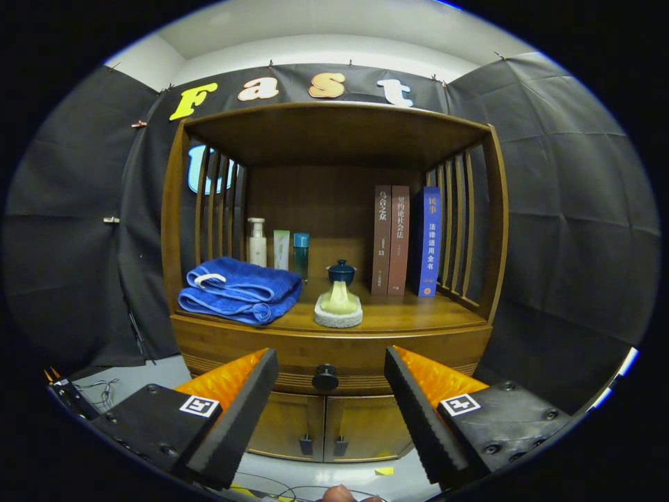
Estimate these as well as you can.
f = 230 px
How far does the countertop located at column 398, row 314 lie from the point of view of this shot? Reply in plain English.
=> From the look of it, the countertop located at column 398, row 314 is 35.7 centimetres from the camera.
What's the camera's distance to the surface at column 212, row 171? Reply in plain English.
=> The surface at column 212, row 171 sits 42.3 centimetres from the camera.
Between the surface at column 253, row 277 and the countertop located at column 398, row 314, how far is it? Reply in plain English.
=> distance from the countertop located at column 398, row 314 to the surface at column 253, row 277 is roughly 25.3 centimetres
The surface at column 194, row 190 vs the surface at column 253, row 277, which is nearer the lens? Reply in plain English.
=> Between the surface at column 194, row 190 and the surface at column 253, row 277, the one closer to the camera is the surface at column 253, row 277.
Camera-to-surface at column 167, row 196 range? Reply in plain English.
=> The z-distance from the camera to the surface at column 167, row 196 is 28.3 centimetres.
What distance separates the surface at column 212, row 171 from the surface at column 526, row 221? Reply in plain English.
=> As the crow flies, the surface at column 212, row 171 to the surface at column 526, row 221 is 98.8 centimetres.
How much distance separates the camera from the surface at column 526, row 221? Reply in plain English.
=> From the look of it, the surface at column 526, row 221 is 60.9 centimetres from the camera.
